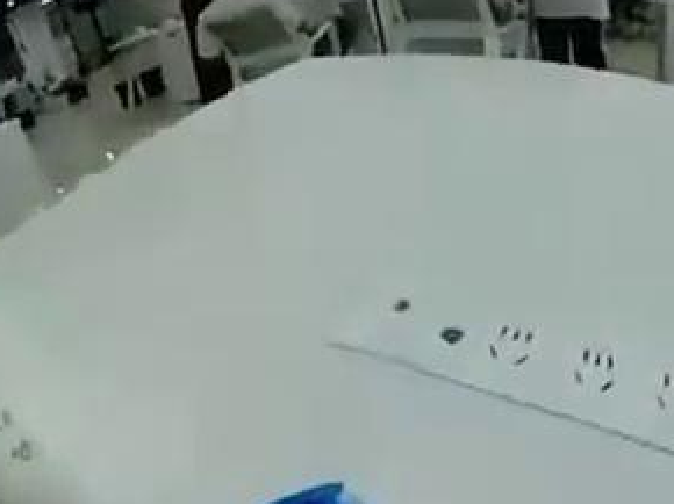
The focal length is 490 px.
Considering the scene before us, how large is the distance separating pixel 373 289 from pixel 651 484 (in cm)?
17.5

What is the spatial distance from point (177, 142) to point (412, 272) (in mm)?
427

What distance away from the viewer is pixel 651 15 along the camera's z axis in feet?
6.46

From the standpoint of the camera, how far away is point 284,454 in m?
0.19

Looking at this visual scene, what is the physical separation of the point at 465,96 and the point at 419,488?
0.48m

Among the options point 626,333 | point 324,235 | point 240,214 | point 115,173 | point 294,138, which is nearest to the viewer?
point 626,333

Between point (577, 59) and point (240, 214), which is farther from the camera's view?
point (577, 59)

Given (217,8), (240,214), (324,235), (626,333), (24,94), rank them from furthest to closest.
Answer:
(24,94) → (217,8) → (240,214) → (324,235) → (626,333)

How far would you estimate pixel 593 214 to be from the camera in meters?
0.30

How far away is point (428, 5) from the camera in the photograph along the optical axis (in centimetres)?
194.2

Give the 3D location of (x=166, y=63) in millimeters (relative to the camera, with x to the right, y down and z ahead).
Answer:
(-1431, -1703, 3913)

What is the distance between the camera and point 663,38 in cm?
196.6

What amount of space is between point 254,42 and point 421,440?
99.66 inches

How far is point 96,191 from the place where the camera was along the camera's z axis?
52.1 centimetres

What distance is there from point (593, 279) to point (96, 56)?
18.033 feet

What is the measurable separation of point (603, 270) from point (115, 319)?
11.91 inches

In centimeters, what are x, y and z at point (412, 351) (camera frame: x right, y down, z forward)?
(3.6, 4.6, 22.7)

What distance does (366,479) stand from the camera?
0.17m

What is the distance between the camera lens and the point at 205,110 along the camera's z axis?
2.302 ft

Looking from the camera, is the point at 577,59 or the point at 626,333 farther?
the point at 577,59

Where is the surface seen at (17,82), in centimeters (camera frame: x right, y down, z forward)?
(-333.0, -202.6, 429.7)

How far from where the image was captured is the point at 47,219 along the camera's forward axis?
1.619 ft

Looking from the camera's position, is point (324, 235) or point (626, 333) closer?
point (626, 333)
